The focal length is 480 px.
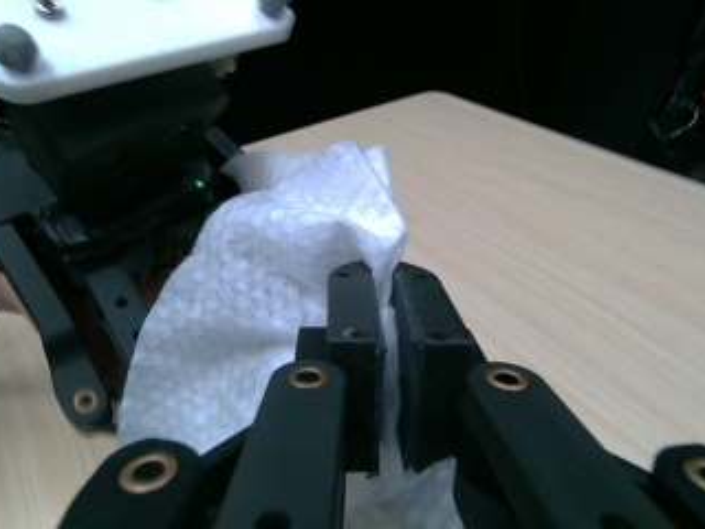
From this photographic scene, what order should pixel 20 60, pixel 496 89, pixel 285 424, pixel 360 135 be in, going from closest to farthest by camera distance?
pixel 285 424 < pixel 20 60 < pixel 360 135 < pixel 496 89

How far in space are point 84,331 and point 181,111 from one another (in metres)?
0.064

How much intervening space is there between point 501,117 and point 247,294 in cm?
58.0

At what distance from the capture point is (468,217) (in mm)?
422

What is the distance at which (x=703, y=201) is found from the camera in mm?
443

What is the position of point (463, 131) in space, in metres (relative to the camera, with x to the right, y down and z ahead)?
(0.131, -0.157, 0.571)

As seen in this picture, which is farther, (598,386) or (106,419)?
(598,386)

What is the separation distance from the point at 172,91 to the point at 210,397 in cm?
7.1

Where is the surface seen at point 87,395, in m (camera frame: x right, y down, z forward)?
(-0.065, 0.032, 0.114)

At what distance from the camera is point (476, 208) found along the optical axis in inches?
17.06

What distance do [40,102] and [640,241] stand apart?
41.9 centimetres

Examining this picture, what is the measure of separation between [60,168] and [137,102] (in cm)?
2.3

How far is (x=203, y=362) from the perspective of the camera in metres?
0.094

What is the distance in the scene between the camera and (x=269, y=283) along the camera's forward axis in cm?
9.8

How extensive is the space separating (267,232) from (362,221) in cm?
2.0

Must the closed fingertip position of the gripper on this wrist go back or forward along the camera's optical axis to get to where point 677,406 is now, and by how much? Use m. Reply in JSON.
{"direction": "forward", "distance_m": 0.157}

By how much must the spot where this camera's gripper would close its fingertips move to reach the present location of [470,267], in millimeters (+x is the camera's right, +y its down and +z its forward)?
(85, -4, 252)

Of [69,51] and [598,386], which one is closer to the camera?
[69,51]

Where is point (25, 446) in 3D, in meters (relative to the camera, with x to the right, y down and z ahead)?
(-0.172, 0.096, 0.242)

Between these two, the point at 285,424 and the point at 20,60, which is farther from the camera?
the point at 20,60

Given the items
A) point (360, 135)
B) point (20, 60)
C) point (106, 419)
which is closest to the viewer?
point (20, 60)

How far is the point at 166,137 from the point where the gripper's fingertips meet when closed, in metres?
0.063

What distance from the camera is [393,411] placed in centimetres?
8.9

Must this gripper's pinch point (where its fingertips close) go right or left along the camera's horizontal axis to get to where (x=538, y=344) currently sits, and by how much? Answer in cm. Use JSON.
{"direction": "right", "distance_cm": 11.2}

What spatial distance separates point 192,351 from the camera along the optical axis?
0.305 ft

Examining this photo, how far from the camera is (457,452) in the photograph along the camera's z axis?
0.249ft

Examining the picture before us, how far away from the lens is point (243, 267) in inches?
3.82
